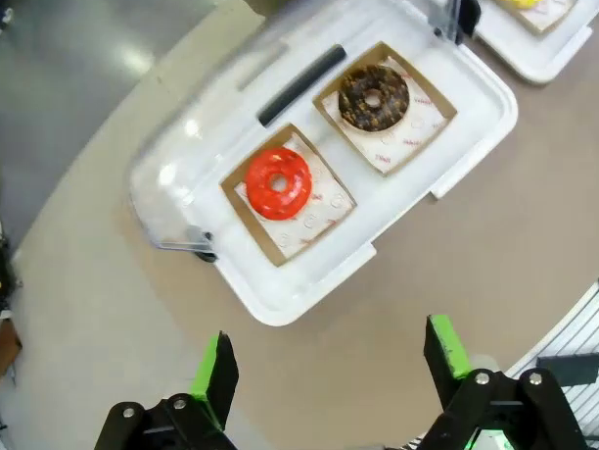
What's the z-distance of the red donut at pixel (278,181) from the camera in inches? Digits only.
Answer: 18.1
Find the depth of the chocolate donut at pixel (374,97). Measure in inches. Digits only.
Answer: 16.9
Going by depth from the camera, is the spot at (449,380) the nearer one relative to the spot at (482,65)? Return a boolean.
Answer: true
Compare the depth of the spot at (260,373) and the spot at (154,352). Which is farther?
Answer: spot at (154,352)
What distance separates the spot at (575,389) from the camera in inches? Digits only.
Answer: 18.8
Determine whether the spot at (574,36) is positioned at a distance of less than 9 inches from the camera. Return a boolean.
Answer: false
